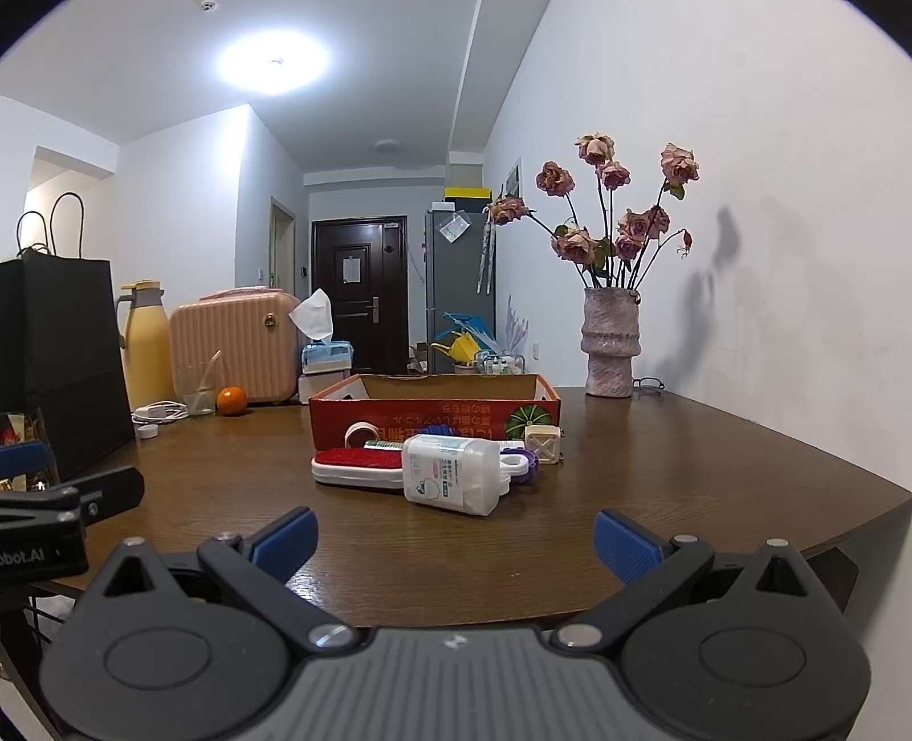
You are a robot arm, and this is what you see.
How much jaw opening does the small cream cube require?
1: 4.4 cm
2: 2.0 cm
3: 9.7 cm
Answer: 1
From the camera's point of view, is the white tape roll or the yellow flask farther away?
1: the white tape roll
2: the yellow flask
Answer: 2
The red cardboard box is how far from the camera?
1: 105.8 cm
2: 52.1 cm
3: 25.6 cm
Answer: 2
